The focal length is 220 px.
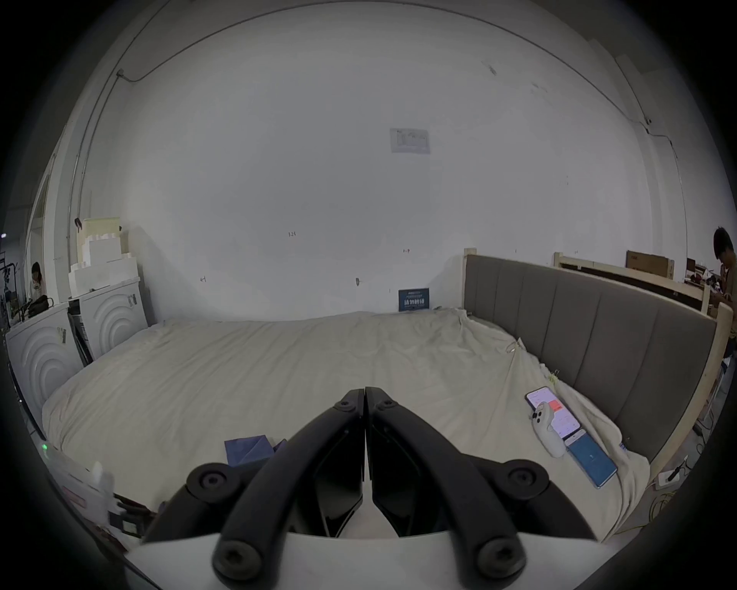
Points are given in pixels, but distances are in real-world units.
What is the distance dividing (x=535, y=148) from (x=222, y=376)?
7.075ft

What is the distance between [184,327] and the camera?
0.98 m

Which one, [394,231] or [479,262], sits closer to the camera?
[479,262]

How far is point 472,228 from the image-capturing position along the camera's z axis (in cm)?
114.2

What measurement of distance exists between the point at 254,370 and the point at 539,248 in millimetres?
1751

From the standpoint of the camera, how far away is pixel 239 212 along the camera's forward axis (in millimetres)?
1051

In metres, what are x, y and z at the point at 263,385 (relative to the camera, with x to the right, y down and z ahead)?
(-0.308, 0.262, 0.558)

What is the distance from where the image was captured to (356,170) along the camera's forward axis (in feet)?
3.41

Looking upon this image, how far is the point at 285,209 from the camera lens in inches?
42.04

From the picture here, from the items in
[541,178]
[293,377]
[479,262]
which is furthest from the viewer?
[541,178]

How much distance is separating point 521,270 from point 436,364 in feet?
1.43

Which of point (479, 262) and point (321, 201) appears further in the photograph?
point (321, 201)

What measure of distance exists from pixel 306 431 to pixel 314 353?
72.4cm

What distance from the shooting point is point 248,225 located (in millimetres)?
1073

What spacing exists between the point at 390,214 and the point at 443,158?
0.48 m

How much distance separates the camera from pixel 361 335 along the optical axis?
35.10 inches

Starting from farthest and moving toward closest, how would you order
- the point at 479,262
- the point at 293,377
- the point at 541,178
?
the point at 541,178 > the point at 479,262 > the point at 293,377

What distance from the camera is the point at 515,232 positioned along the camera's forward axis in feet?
3.79

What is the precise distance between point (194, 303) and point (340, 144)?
1345 millimetres

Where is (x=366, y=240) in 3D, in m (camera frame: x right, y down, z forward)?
(-0.016, -0.294, 1.134)

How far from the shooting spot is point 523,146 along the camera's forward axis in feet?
3.31

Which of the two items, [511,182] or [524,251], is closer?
[511,182]

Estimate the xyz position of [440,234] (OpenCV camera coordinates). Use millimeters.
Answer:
(395, -342, 1143)
